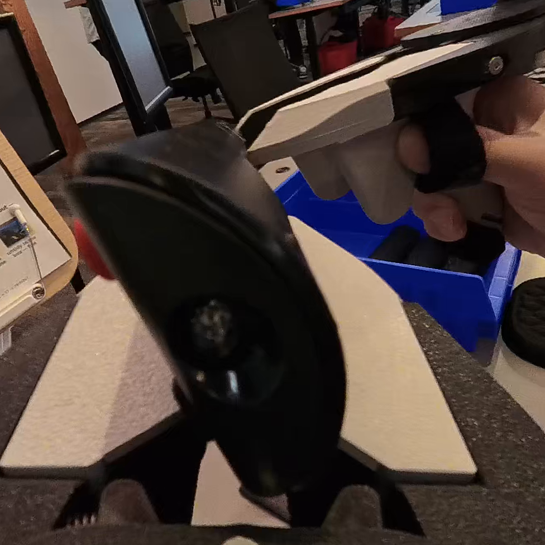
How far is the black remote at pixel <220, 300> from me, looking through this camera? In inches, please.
2.4
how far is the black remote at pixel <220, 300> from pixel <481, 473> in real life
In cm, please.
4.5
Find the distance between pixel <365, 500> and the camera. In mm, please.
66
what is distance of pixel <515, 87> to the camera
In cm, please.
19.9
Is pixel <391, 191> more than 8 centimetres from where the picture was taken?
Yes
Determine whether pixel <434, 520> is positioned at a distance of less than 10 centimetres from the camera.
Yes
